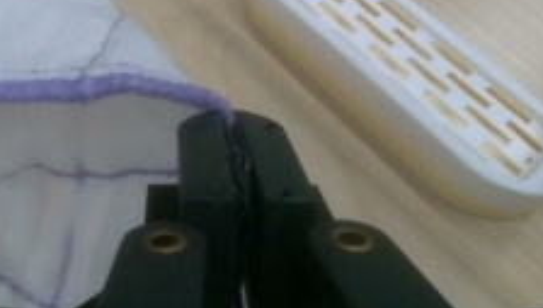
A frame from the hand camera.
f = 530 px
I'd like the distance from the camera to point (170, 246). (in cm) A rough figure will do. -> 7 cm
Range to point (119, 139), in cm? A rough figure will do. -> 18 cm
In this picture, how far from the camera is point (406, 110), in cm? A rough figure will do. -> 22 cm
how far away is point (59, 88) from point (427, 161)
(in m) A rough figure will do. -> 0.15 m
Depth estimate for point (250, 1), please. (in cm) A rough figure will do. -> 25 cm
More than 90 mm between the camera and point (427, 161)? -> yes
